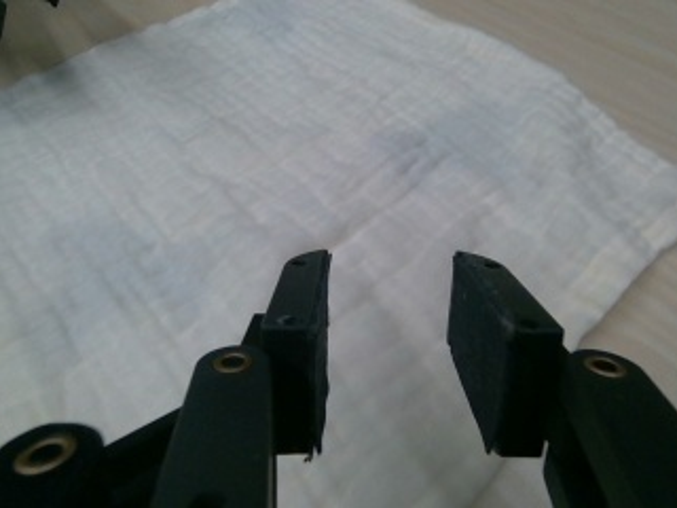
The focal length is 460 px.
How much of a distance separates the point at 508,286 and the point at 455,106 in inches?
6.64

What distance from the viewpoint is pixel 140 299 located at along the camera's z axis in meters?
0.176

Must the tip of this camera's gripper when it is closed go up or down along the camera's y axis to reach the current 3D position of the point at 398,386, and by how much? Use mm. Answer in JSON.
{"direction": "down", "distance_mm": 38}

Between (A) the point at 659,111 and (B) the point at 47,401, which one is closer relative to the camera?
(B) the point at 47,401

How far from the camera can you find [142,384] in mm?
158

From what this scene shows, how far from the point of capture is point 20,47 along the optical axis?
0.924 ft

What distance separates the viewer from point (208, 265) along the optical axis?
18.3 cm

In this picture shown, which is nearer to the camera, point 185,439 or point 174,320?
point 185,439

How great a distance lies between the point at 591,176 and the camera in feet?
0.654

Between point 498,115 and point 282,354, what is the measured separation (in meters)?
0.195

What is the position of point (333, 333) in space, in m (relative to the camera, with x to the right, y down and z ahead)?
(-0.002, 0.028, 0.165)

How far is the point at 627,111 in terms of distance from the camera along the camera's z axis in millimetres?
222

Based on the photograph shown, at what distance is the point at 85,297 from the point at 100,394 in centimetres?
4.1

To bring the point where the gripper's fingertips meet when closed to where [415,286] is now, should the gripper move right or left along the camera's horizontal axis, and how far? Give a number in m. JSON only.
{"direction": "right", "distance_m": 0.019}

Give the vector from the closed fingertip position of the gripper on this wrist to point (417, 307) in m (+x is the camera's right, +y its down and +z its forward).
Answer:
(0.019, 0.013, 0.056)

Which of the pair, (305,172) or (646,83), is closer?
(305,172)

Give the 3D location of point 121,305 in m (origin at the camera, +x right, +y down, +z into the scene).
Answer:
(-0.082, 0.020, 0.175)

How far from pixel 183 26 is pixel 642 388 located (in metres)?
0.306

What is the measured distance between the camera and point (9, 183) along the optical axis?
21.5 centimetres

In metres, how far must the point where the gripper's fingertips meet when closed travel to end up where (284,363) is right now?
0.046

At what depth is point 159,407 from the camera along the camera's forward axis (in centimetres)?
15.3

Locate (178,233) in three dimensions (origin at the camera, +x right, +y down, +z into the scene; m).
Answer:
(-0.067, -0.008, 0.193)

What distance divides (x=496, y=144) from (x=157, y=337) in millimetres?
167

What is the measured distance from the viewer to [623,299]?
0.166 metres

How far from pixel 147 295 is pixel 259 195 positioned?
0.203 ft

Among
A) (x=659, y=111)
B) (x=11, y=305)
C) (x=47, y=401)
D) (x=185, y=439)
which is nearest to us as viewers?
(x=185, y=439)

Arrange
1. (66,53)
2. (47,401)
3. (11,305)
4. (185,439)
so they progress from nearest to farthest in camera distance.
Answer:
1. (185,439)
2. (47,401)
3. (11,305)
4. (66,53)
